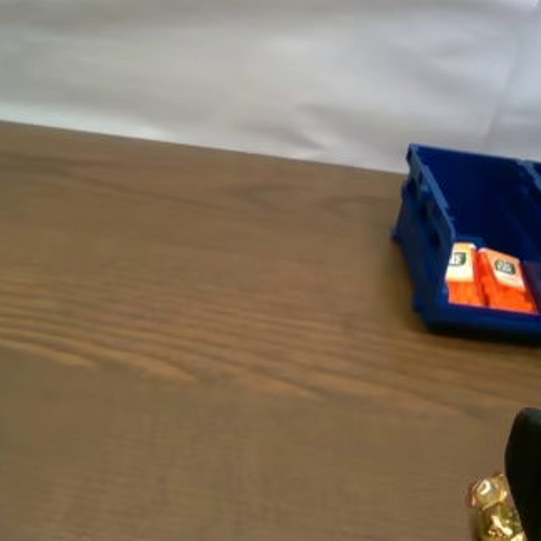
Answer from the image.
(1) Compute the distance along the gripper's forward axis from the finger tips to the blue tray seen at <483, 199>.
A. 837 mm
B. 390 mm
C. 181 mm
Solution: B.
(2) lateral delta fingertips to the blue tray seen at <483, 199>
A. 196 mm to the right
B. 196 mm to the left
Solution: A.
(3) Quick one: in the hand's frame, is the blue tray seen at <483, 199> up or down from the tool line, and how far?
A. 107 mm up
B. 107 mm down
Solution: B.
